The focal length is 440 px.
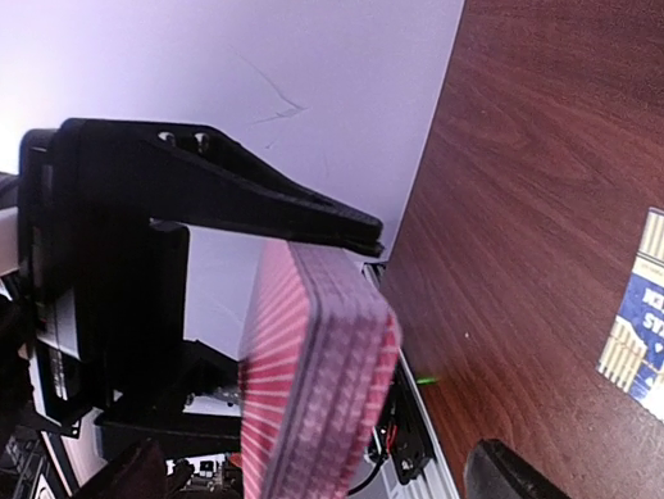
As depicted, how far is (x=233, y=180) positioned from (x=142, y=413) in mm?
82

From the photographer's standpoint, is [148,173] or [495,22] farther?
[495,22]

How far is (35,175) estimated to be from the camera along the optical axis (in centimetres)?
10.1

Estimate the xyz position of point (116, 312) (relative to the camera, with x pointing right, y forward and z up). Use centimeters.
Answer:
(-6.9, 12.6, -2.0)

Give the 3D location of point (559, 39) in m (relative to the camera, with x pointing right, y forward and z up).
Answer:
(0.172, 0.268, 0.154)

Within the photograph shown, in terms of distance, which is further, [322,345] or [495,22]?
[495,22]

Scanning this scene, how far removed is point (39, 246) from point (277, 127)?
438 mm

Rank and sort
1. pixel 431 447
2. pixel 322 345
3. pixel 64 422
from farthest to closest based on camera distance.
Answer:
pixel 431 447 → pixel 64 422 → pixel 322 345

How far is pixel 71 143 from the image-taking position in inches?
3.80

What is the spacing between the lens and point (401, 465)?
41.6cm

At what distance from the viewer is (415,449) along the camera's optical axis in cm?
40.1

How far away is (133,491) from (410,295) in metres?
0.430

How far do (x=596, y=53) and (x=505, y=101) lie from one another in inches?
4.27

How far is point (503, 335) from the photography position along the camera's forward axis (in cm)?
31.8

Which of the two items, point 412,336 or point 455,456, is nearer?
point 455,456

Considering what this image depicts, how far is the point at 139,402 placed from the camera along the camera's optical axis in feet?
0.427

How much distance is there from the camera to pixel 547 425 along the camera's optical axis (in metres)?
0.253

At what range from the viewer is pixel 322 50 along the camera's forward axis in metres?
0.470

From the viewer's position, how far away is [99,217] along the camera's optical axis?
0.107 meters

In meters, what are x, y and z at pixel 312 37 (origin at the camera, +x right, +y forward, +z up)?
(-0.021, 0.460, 0.243)

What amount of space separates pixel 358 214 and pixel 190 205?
0.044 m

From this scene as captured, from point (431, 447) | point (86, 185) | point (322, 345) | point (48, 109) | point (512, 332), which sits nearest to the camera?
point (322, 345)

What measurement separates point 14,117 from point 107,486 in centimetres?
56.9
